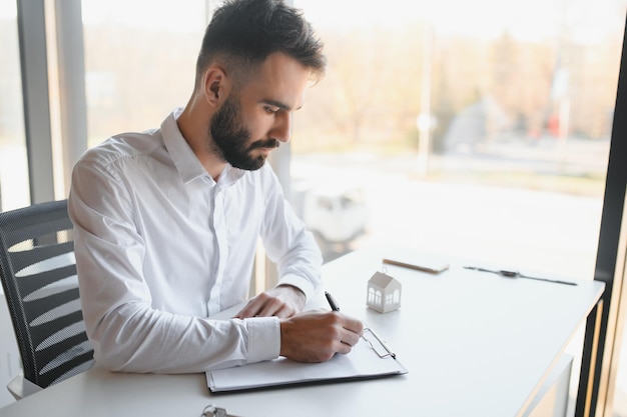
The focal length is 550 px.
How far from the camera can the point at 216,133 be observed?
1.35 m

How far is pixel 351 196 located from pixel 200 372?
4.85 feet

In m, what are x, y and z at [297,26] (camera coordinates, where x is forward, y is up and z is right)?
(1.32, 0.44, -0.04)

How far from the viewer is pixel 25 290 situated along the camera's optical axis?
1.35 metres

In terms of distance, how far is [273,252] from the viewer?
1734 mm

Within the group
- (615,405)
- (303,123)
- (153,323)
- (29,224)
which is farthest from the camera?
(303,123)

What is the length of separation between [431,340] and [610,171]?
0.92 m

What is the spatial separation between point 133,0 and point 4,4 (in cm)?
53

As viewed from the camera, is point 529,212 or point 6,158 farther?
point 6,158

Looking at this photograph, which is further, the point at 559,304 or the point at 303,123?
the point at 303,123

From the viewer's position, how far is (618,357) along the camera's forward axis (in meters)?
1.78

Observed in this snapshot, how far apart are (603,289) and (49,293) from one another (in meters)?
1.56

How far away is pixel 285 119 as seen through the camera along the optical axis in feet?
4.42

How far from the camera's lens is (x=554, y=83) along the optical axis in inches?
75.0

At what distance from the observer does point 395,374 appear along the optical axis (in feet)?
3.44

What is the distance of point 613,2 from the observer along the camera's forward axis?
5.51 feet

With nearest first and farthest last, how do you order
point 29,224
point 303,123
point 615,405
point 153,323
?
point 153,323 → point 29,224 → point 615,405 → point 303,123

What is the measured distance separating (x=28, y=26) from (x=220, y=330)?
204 centimetres

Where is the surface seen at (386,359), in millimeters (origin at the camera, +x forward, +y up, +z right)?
(1104, -303, 145)

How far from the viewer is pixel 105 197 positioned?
119 cm

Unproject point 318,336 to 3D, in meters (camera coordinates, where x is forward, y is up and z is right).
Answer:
(1.09, -0.25, 0.01)

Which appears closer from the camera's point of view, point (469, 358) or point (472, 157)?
point (469, 358)

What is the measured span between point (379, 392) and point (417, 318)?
0.39 m
